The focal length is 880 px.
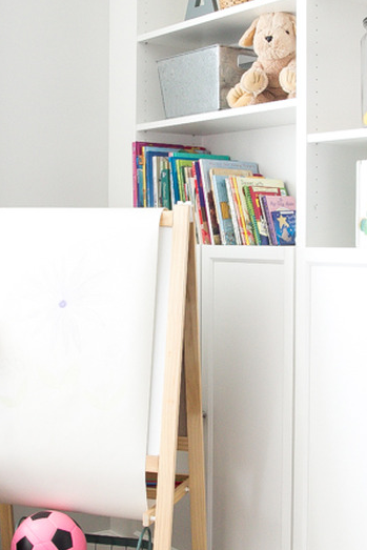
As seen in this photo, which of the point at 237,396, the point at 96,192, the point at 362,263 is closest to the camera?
the point at 362,263

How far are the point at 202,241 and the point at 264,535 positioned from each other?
2.88 ft

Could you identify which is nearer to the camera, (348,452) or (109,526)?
(348,452)

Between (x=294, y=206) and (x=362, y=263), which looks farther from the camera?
(x=294, y=206)

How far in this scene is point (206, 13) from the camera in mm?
2833

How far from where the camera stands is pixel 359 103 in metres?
2.48

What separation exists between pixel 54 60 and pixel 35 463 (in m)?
1.48

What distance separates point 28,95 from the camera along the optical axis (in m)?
3.02

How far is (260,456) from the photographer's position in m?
2.48

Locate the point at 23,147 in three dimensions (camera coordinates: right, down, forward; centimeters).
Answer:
(-55, -44, 302)

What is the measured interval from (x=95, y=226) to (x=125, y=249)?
0.35 feet

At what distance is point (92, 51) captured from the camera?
3.18m

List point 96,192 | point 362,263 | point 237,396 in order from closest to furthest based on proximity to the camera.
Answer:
point 362,263, point 237,396, point 96,192

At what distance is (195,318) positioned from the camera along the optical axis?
7.73 feet

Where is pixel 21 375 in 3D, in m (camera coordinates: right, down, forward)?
(-0.42, 0.26, 2.30)

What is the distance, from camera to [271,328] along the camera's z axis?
2430 millimetres

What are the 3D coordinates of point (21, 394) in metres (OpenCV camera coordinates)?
(-0.42, 0.31, 2.30)

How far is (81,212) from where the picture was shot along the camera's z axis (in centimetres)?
230

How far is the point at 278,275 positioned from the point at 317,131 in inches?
16.0

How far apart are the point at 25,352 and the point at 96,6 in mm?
1476

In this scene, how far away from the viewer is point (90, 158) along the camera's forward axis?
126 inches

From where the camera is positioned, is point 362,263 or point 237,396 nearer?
point 362,263

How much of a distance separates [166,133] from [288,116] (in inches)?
24.4
